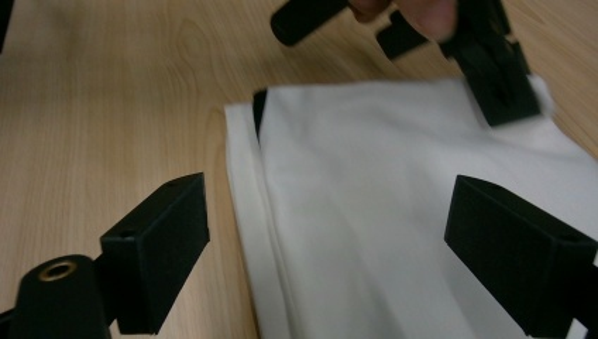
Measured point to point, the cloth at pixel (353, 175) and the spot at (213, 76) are 11.4cm apart.
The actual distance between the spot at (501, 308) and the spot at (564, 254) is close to 8.3cm.
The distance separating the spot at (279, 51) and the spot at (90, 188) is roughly 14.7cm.
